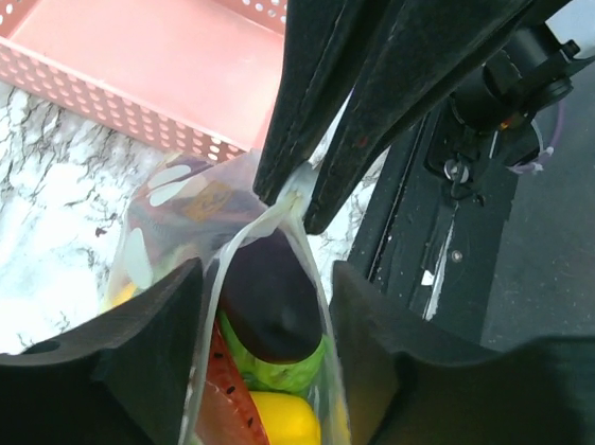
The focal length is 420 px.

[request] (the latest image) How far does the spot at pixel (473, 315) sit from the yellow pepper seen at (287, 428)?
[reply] approx. 28 cm
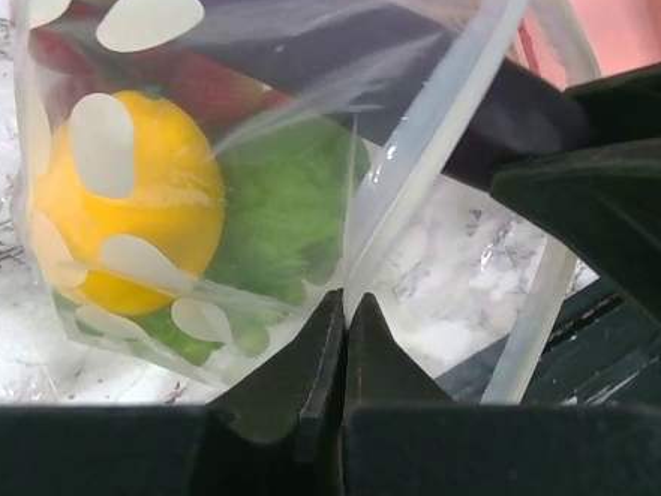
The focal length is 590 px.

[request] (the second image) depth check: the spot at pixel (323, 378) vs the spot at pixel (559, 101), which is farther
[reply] the spot at pixel (559, 101)
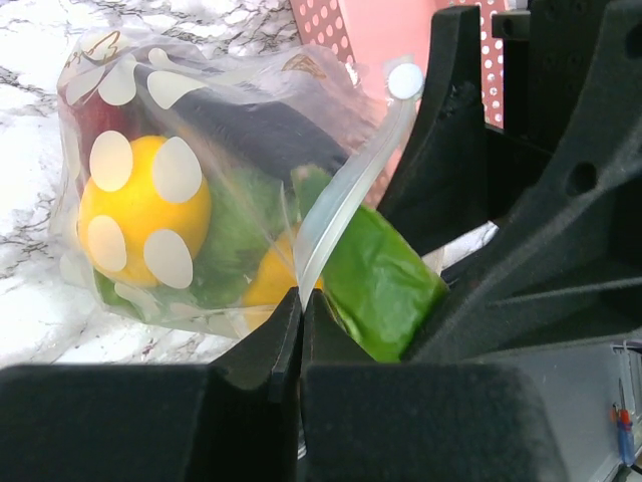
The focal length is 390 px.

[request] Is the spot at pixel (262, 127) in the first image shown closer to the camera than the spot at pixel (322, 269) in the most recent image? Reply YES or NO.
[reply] NO
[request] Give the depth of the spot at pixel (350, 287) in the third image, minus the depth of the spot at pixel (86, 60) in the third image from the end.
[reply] -25 cm
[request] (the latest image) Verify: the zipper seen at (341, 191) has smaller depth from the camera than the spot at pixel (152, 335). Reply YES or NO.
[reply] YES
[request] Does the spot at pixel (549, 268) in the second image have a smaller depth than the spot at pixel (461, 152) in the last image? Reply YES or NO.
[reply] NO
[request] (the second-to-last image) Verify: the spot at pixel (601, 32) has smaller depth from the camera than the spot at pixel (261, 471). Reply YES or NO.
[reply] NO
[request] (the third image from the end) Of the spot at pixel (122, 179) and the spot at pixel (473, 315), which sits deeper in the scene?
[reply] the spot at pixel (473, 315)
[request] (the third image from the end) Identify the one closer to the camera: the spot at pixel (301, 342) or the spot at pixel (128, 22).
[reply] the spot at pixel (301, 342)
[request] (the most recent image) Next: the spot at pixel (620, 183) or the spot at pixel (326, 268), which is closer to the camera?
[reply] the spot at pixel (620, 183)
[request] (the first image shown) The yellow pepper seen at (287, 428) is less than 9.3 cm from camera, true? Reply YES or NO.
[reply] NO
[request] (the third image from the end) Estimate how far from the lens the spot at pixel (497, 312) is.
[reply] approx. 43 cm
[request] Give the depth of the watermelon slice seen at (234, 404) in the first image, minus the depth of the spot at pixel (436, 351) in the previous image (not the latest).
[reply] -21 cm
